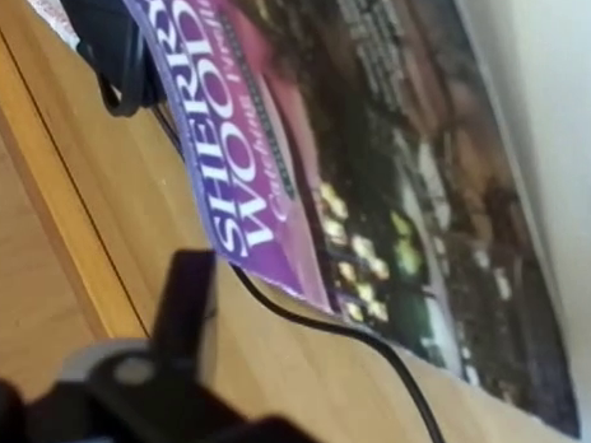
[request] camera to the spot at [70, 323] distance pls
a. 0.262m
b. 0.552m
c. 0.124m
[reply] b
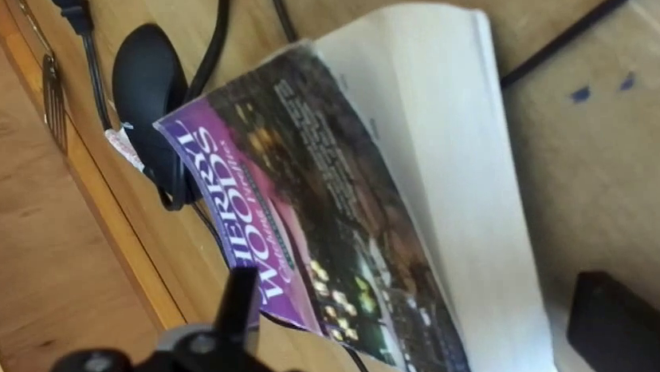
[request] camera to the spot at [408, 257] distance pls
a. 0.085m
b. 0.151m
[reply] b
